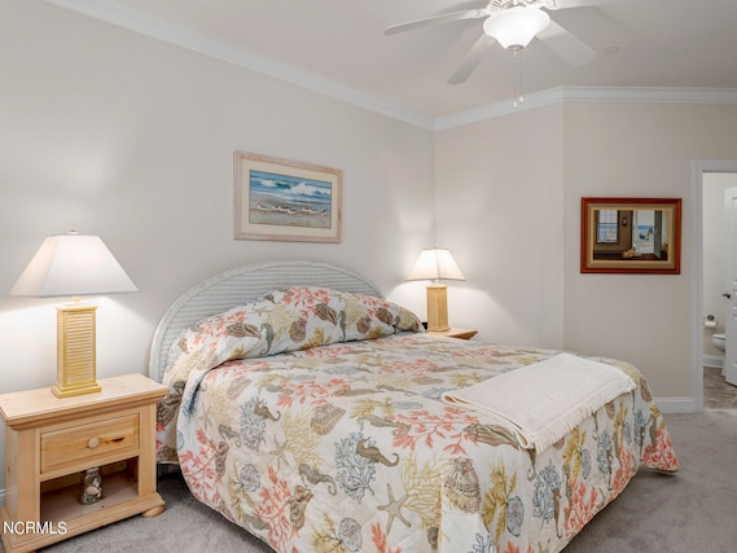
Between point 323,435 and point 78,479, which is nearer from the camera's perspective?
point 323,435

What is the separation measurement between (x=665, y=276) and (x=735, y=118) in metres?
1.31

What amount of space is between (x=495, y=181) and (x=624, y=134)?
102 centimetres

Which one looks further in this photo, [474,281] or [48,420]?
[474,281]

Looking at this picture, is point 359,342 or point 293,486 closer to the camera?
point 293,486

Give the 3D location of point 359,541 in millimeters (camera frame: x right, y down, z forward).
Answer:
(-28, 812, 1484)

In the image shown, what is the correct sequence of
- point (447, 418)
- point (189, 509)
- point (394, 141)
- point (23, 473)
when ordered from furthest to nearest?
1. point (394, 141)
2. point (189, 509)
3. point (23, 473)
4. point (447, 418)

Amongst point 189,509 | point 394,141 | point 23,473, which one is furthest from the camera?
point 394,141

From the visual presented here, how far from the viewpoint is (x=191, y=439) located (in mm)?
2287

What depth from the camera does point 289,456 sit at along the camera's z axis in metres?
1.77

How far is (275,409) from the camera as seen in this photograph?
1.88 m

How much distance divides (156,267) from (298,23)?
1.56m

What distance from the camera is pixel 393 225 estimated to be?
4.11m

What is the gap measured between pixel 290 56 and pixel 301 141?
1.79ft

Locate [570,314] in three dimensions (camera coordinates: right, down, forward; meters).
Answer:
(1.57, 0.29, 3.79)

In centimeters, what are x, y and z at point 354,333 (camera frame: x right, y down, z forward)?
(-9, 35, 302)

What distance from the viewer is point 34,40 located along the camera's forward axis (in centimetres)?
225

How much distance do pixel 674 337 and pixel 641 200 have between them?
3.57 ft

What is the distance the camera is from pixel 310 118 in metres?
3.43

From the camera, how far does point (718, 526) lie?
2.17 meters

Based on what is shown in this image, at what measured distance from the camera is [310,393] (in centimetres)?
189

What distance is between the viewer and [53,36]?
2310mm

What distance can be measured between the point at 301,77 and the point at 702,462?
3.48 m
